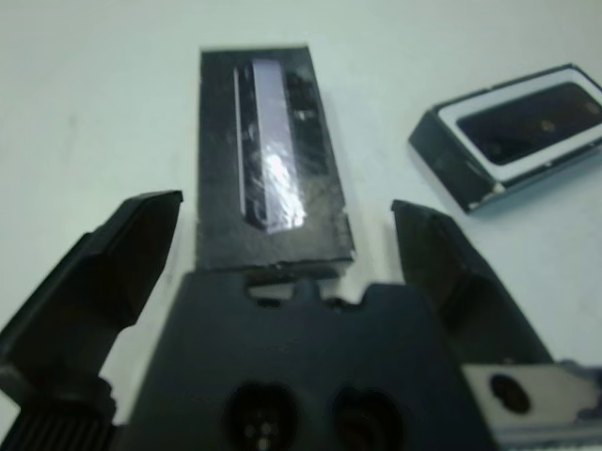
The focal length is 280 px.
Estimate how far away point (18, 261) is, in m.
0.118
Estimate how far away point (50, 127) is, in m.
0.151
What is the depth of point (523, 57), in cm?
18.1
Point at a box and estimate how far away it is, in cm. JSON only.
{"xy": [275, 223], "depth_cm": 9.7}
